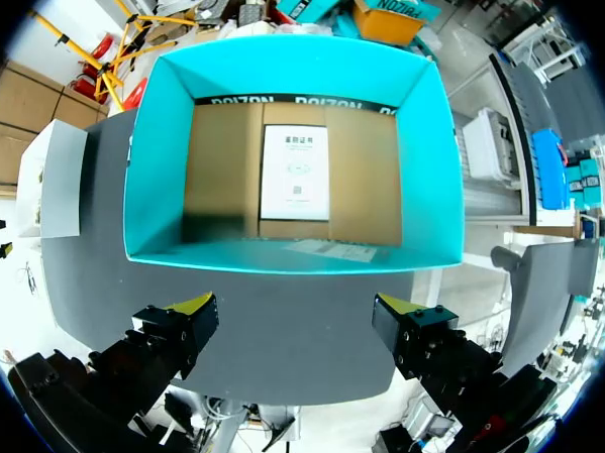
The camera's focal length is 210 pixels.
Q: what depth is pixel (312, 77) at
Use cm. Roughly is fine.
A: Approximately 27 cm.
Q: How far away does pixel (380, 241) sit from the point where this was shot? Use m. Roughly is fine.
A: It's roughly 0.35 m from the lens.
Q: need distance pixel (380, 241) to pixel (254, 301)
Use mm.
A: They're about 241 mm apart.
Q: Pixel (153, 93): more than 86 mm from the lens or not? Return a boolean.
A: true
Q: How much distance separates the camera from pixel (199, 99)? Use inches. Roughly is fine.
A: Maybe 12 in.
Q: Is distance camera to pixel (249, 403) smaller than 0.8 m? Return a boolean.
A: true
